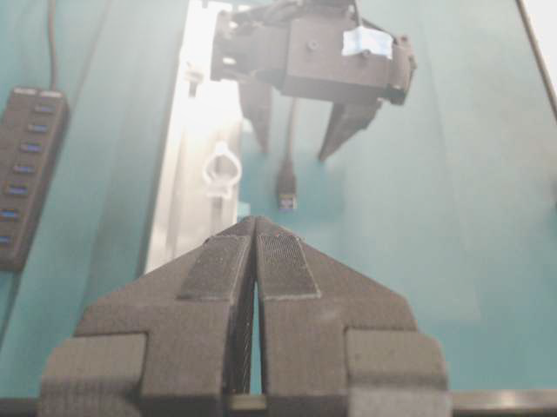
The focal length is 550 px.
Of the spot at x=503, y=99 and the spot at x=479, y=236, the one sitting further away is the spot at x=503, y=99.
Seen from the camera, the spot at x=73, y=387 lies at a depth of 71 mm.
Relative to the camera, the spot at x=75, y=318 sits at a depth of 374 mm.
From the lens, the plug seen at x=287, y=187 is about 460 mm away.
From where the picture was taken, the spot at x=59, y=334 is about 366 mm away.
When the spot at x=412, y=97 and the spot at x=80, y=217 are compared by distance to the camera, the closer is the spot at x=80, y=217.
